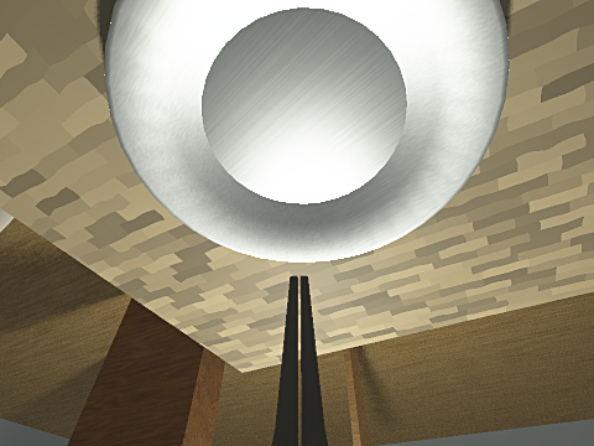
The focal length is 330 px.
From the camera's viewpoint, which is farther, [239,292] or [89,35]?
[239,292]

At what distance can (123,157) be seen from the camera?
0.239 meters

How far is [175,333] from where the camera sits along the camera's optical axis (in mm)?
1293

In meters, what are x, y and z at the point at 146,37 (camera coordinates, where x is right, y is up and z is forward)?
(-0.078, 0.096, 0.171)

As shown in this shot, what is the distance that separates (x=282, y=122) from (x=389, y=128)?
7.0cm

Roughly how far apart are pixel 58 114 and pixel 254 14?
0.483 feet

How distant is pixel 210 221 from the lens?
257mm

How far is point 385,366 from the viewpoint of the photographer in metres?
2.533

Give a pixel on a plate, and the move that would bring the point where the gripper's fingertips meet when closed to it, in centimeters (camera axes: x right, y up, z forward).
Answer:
(306, 114), offset (0.5, 9.2, 9.2)

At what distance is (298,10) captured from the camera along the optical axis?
0.174 m

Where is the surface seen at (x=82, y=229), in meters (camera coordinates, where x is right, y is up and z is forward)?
(-0.189, -0.006, 0.289)

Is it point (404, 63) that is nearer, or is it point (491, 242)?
point (404, 63)

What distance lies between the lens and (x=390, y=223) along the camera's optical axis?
259mm

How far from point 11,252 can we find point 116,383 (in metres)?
0.987

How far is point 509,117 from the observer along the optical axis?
219 mm

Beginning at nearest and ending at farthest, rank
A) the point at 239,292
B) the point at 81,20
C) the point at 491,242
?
the point at 81,20
the point at 491,242
the point at 239,292

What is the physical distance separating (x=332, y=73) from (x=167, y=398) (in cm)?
121.0

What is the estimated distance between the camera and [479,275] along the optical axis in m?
0.330
